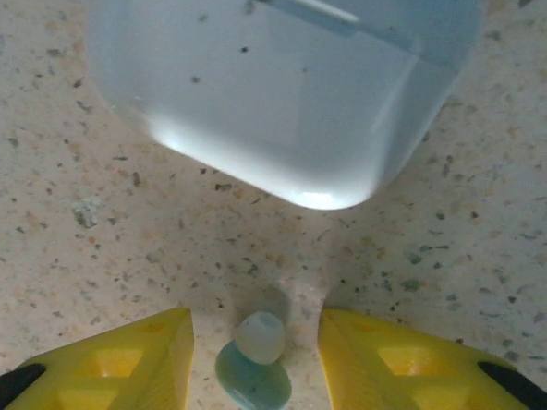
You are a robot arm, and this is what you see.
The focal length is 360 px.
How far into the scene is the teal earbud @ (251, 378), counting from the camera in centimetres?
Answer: 9.0 cm
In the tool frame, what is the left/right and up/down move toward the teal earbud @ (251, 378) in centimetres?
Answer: Left 0.2 cm / down 0.9 cm
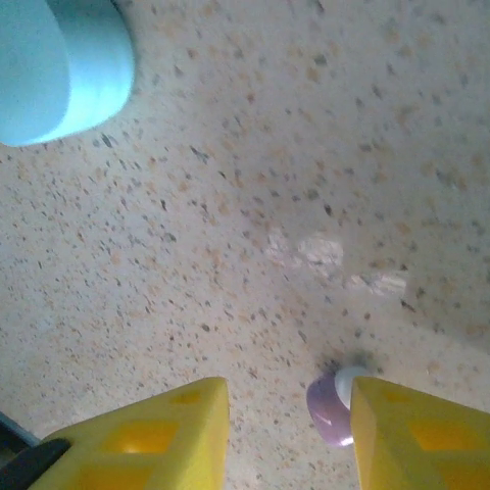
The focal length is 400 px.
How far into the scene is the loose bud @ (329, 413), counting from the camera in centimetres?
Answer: 11.5 cm
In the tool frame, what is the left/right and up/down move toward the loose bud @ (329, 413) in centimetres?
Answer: Right 1.2 cm / down 2.1 cm
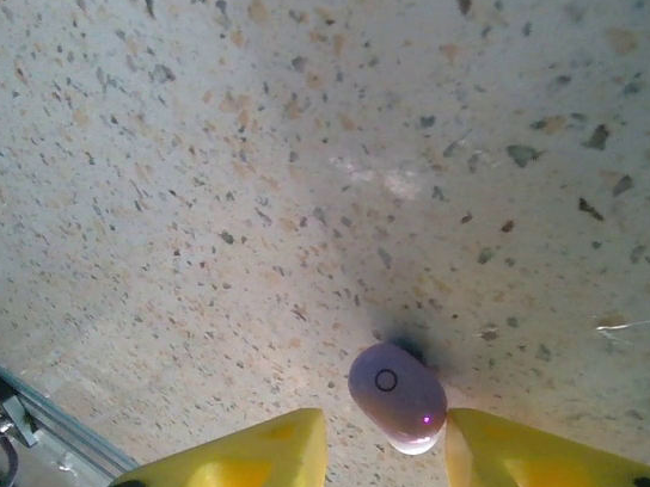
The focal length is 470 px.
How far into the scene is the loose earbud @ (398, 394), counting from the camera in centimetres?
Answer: 9.1 cm
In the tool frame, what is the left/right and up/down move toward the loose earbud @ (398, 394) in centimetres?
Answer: Right 0.3 cm / up 0.8 cm
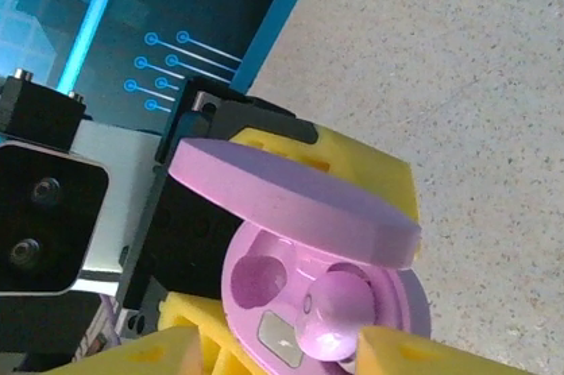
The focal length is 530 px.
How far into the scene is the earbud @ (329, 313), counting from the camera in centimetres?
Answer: 11.0 cm
